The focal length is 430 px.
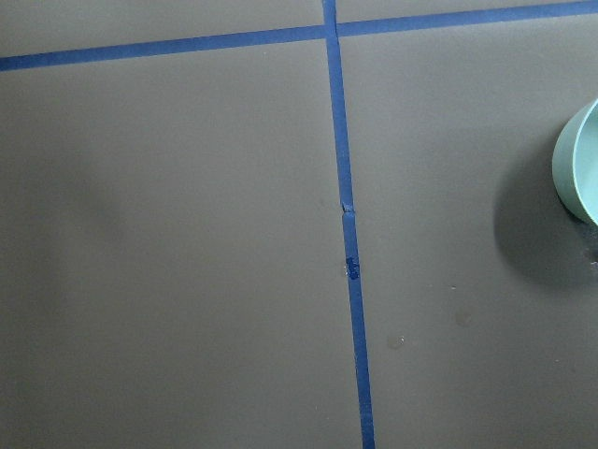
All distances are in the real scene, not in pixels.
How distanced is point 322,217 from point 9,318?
0.254 metres

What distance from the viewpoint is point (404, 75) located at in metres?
0.325

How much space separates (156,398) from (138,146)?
0.196 metres

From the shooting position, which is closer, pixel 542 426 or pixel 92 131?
pixel 92 131

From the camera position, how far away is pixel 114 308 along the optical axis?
33.6 cm

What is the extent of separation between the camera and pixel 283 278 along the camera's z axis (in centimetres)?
33.6

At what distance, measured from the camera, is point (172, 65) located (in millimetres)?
323

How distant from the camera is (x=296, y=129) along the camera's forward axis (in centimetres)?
32.7

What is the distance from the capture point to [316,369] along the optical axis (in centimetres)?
34.1

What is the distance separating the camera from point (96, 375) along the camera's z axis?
0.339 meters

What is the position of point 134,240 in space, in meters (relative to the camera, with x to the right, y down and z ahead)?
(-0.126, 0.011, 0.332)

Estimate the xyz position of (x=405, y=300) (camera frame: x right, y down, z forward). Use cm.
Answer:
(8.2, 5.7, 33.8)

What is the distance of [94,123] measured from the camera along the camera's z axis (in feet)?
1.066

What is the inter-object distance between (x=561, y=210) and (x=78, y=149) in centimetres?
37.0

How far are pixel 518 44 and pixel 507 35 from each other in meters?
0.010

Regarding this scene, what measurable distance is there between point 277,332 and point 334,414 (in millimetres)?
80

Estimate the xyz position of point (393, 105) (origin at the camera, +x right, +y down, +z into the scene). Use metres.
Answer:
(0.071, -0.092, 0.327)

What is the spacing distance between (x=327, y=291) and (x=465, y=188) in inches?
5.19

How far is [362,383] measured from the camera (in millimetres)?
342
